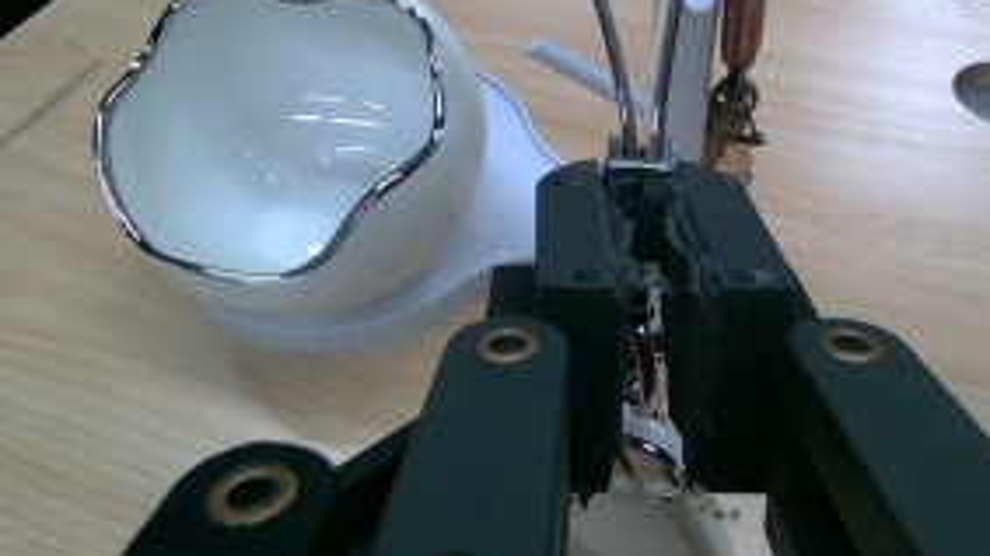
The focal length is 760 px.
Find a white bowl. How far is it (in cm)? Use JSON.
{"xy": [292, 120], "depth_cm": 31.4}
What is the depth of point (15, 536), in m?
0.26
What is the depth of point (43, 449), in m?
0.28
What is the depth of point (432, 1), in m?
0.45
